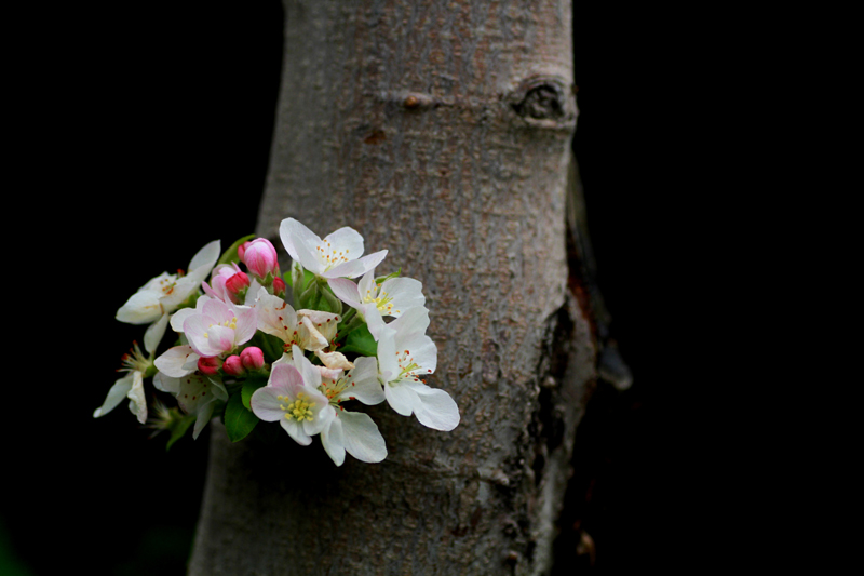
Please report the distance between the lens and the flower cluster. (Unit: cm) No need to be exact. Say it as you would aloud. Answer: Twenty-eight centimetres
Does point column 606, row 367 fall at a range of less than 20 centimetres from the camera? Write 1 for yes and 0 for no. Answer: 0
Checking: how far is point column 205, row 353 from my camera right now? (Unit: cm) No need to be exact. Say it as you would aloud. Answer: Twenty-seven centimetres
